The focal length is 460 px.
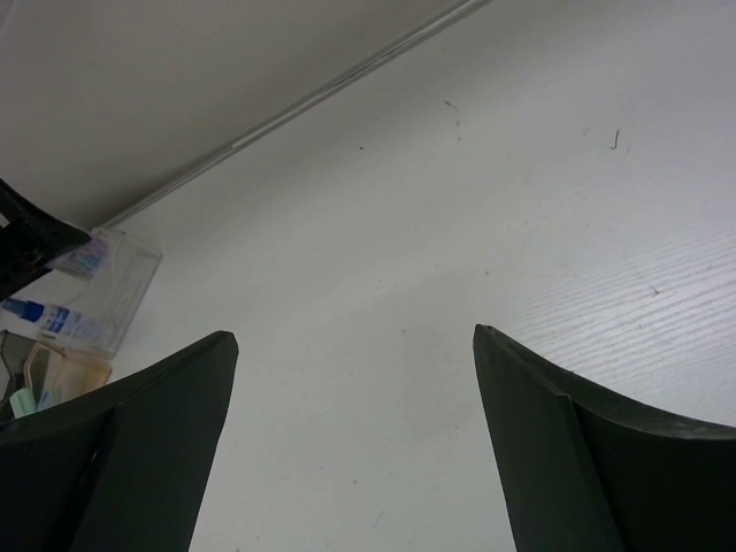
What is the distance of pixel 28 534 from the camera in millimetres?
63

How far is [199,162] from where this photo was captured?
0.702 metres

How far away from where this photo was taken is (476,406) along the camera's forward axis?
1.130 ft

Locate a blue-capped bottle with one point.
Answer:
(45, 316)

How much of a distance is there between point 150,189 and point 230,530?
1.849ft

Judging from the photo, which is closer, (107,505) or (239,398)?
(107,505)

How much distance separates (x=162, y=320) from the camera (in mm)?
568

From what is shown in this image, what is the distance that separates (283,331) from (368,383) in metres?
0.117

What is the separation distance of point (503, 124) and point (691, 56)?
0.157 metres

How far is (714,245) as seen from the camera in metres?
0.311

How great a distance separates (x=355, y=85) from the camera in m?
0.571

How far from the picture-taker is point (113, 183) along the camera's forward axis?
72.5cm

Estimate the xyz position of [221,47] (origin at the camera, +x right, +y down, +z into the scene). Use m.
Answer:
(-0.181, -0.282, 0.549)

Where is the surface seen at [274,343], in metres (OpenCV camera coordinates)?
(-0.098, 0.065, 0.465)

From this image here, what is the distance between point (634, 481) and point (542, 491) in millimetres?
37

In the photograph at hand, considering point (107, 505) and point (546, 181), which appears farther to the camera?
point (546, 181)

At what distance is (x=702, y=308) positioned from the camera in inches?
11.81

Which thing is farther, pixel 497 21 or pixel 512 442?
pixel 497 21
